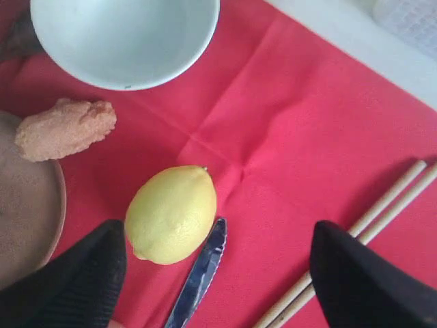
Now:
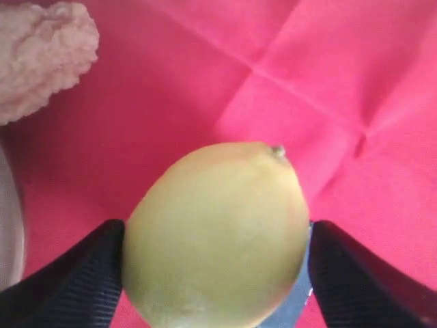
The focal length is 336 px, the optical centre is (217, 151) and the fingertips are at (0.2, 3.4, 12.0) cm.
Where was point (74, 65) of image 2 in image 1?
[103, 130]
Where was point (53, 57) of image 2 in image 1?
[95, 125]
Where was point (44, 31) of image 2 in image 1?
[92, 113]
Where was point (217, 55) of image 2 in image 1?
[173, 129]
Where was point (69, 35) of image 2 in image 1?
[103, 116]
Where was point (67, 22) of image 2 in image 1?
[103, 110]
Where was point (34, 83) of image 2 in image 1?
[85, 137]
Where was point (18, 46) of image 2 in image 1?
[81, 119]
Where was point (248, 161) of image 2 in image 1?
[191, 171]
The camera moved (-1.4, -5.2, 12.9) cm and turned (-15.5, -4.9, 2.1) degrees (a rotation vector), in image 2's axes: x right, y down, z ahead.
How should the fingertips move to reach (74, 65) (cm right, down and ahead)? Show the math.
Match in image 1: (103, 130)
Lens distortion: small
Corrected for the turn = (103, 130) rotated by (15.5, 4.9, -2.1) degrees = (127, 41)
Shift in x = 127 - 74 = 53 px
Pixels from centre = 127 - 217 = -90 px
Depth = (focal length * move right - pixels from centre * move ahead) / shift = (336 * (-1.4) - (-90) * 12.9) / 53 = (-470.4 - (-1161)) / 53 = 690.6 / 53 = 13.0 cm
Right of the camera = (x - centre x) * depth / focal length = (74 - 217) * 13.0 / 336 = -5.5 cm
Down from the camera = (y - centre y) * depth / focal length = (65 - 151) * 13.0 / 336 = -3.3 cm
Offset = (right, down, depth) - fingertips = (-5.5, -3.3, 13.0) - (0.2, 3.4, 12.0) = (-5.7, -6.7, 1.0) cm
Between the fingers? no
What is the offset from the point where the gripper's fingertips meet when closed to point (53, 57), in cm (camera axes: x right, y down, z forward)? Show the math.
Match in image 1: (95, 125)
Lens distortion: small
Corrected for the turn = (95, 125) rotated by (15.5, 4.9, -2.1) degrees = (118, 36)
Shift in x = 118 - 53 = 65 px
Pixels from centre = 118 - 217 = -99 px
Depth = (focal length * move right - pixels from centre * move ahead) / shift = (336 * (-1.4) - (-99) * 12.9) / 65 = (-470.4 - (-1277.1)) / 65 = 806.7 / 65 = 12.4 cm
Right of the camera = (x - centre x) * depth / focal length = (53 - 217) * 12.4 / 336 = -6.1 cm
Down from the camera = (y - centre y) * depth / focal length = (57 - 151) * 12.4 / 336 = -3.5 cm
Offset = (right, down, depth) - fingertips = (-6.1, -3.5, 12.4) - (0.2, 3.4, 12.0) = (-6.3, -6.9, 0.4) cm
Between the fingers? no
